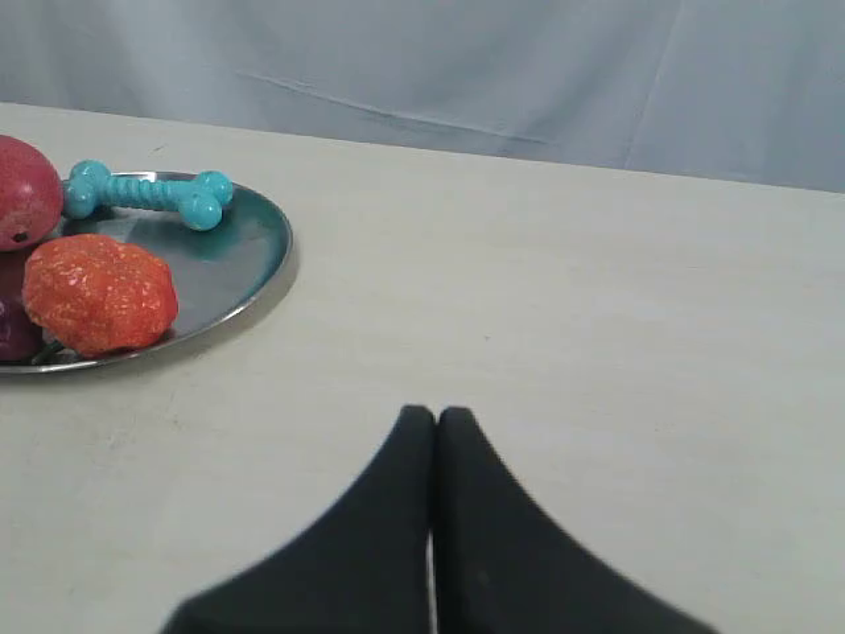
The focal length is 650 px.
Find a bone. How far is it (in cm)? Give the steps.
Position in the image: (149, 194)
Edges: (63, 187), (229, 203)
Size in the image = √((229 − 63)² + (203 − 187)²) = 167 px
Real size ≈ 12.6 cm
Distance from the camera = focal length × real size / size in the image = 650 × 12.6 / 167 = 49.0 cm
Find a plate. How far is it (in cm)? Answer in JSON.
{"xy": [258, 258], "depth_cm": 47.5}
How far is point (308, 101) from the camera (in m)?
1.01
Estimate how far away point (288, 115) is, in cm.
102.1
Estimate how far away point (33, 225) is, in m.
0.48
